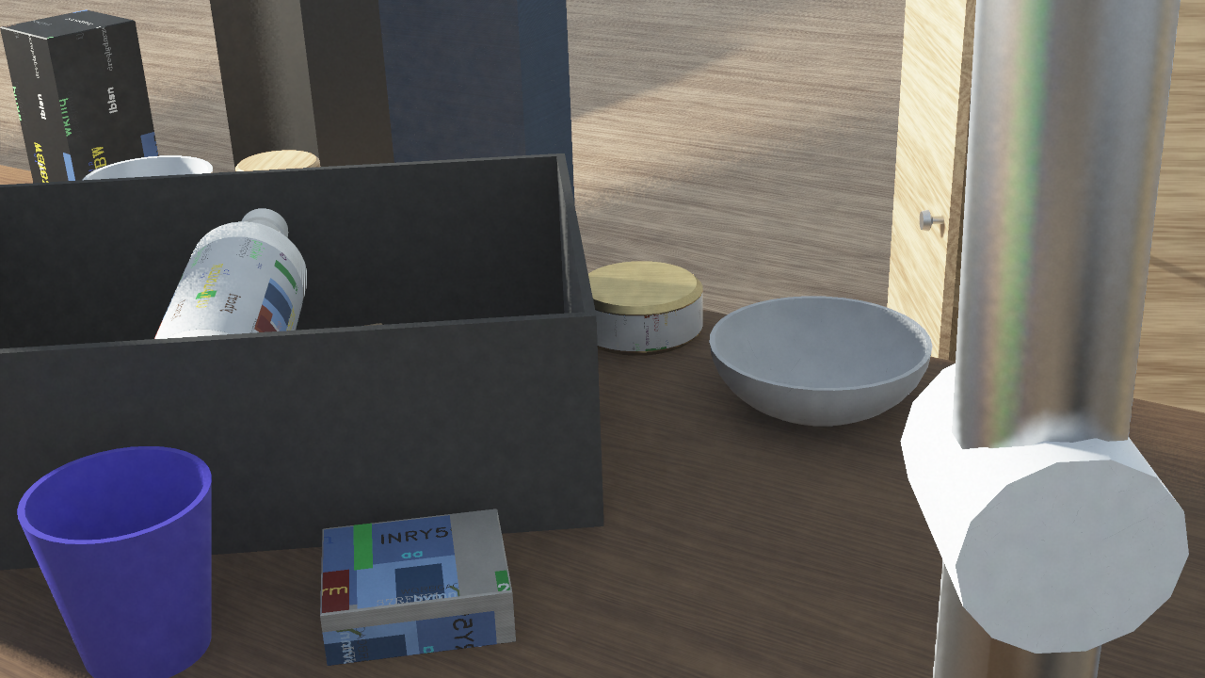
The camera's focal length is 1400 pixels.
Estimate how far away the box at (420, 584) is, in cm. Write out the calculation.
Real span ≈ 8.4 cm
Endpoints: (321, 597), (508, 573)
Span in pixels = √((508 − 321)² + (597 − 573)²) = 189 px
Depth = focal length × real span ÷ span in pixels = 1400 × 8.4 ÷ 189 = 62.2 cm
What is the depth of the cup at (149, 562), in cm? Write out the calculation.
Real span ≈ 7.1 cm
Endpoints: (38, 562), (211, 562)
Span in pixels = 211 − 38 = 173 px
Depth = focal length × real span ÷ span in pixels = 1400 × 7.1 ÷ 173 = 57.5 cm
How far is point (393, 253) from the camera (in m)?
0.923
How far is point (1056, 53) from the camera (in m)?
0.371
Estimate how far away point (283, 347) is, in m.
0.668
